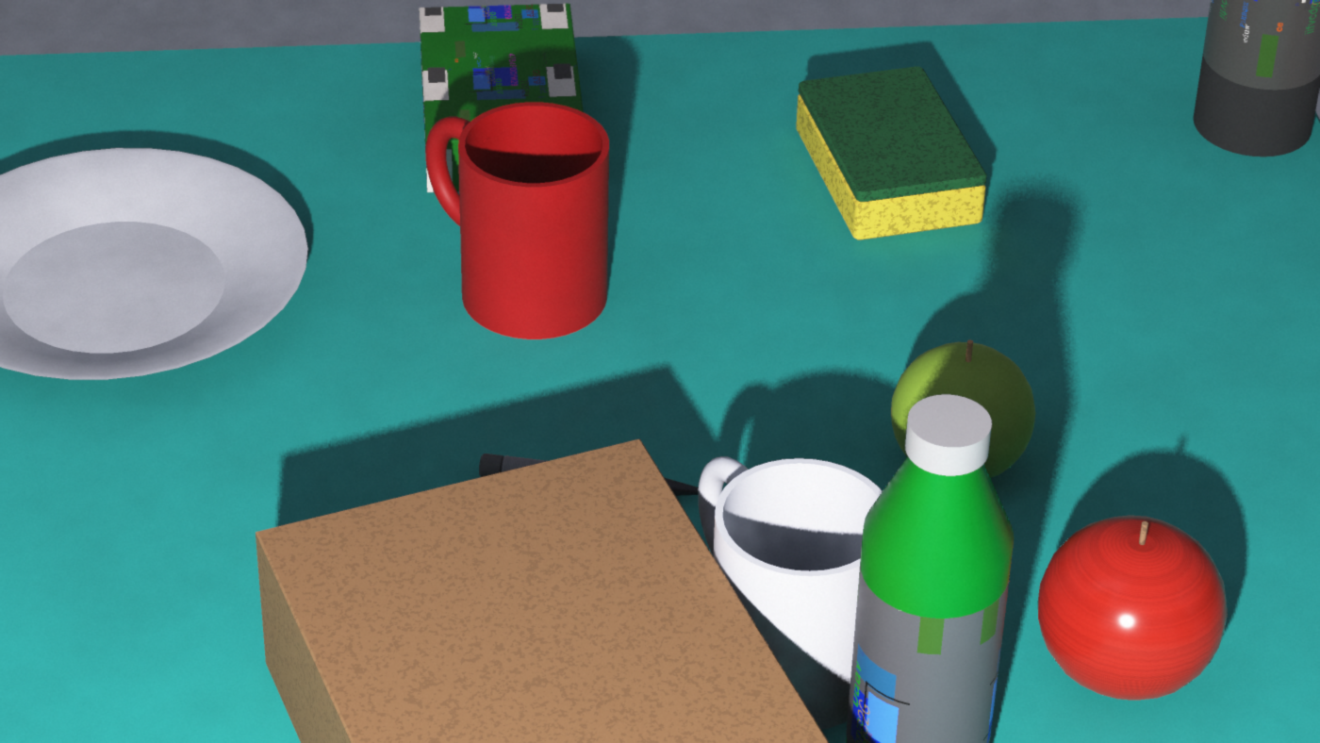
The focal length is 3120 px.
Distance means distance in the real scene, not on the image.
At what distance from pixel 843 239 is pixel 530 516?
0.329m

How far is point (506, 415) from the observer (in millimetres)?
1389

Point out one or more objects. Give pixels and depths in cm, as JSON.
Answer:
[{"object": "mug", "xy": [528, 227], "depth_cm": 139.3}, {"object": "sponge", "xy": [890, 153], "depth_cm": 150.6}]

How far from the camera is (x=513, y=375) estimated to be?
1411 mm

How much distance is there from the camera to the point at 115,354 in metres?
1.408

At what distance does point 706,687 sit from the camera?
3.780 ft

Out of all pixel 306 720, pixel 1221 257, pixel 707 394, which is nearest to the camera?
pixel 306 720

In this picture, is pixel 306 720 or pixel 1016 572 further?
pixel 1016 572

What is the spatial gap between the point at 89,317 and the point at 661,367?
264mm

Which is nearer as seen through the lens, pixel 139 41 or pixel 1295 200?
pixel 1295 200

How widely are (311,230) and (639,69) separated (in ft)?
0.705

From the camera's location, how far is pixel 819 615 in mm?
1198

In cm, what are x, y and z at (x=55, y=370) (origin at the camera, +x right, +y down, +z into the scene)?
(-26.8, -0.1, 137.9)

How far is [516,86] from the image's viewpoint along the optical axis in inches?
60.75

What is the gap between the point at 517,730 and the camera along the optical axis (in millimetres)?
1133

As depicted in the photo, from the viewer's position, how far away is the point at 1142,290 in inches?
57.93

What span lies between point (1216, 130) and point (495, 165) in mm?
376

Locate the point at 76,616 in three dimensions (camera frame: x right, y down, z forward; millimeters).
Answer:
(-240, 101, 1281)
